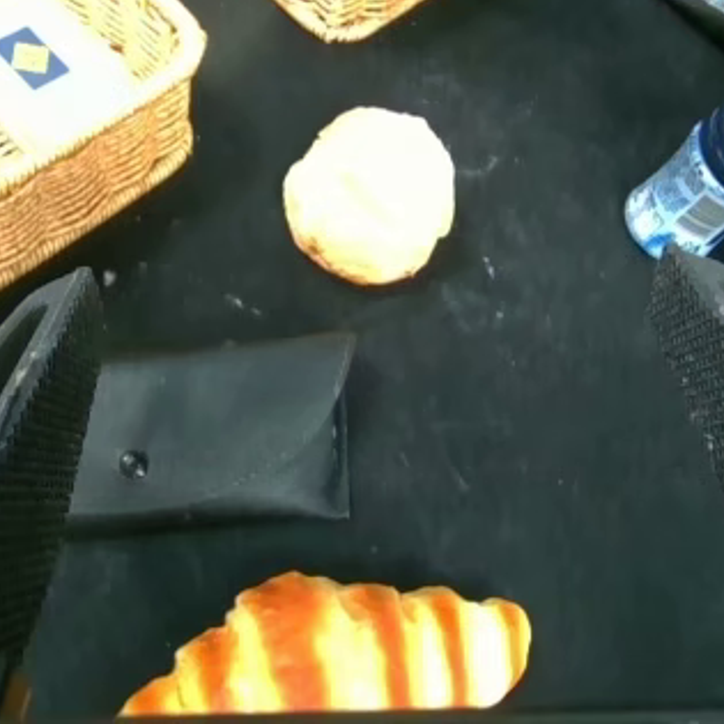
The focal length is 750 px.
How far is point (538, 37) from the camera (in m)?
0.439
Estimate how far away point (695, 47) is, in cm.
46.2
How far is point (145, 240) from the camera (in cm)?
33.3
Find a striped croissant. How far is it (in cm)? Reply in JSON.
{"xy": [322, 644], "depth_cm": 23.4}
